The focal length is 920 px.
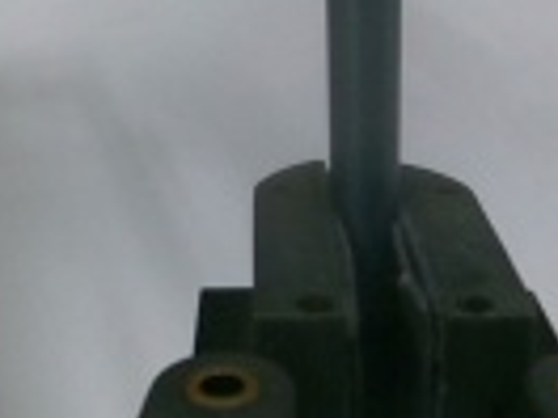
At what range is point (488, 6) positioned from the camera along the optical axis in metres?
0.378

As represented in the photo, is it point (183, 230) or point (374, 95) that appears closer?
point (374, 95)

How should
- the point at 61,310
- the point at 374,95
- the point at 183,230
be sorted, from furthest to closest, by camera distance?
the point at 183,230
the point at 61,310
the point at 374,95

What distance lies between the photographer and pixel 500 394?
0.242 feet

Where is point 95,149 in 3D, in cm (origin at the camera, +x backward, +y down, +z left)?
(-33.7, -2.2, 6.8)

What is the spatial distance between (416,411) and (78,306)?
208 millimetres

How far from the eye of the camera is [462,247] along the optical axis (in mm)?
83

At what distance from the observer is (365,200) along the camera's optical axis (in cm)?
8.7

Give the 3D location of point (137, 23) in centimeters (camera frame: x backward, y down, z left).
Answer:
(-41.0, -8.4, 6.4)

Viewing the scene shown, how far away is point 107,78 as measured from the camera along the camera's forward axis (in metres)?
0.376

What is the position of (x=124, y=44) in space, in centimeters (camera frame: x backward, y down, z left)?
(-39.8, -7.2, 6.7)

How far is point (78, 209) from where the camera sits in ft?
1.017

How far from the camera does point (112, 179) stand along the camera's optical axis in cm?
32.2

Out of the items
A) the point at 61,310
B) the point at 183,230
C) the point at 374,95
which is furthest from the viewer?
the point at 183,230

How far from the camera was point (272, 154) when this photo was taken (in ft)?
1.046

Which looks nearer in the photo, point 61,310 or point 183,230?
point 61,310

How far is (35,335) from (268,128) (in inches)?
4.47

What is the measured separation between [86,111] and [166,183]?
65 millimetres

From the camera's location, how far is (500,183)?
0.949 feet

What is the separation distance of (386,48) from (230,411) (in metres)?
0.036

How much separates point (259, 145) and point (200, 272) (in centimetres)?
6.5

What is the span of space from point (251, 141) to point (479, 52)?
97mm
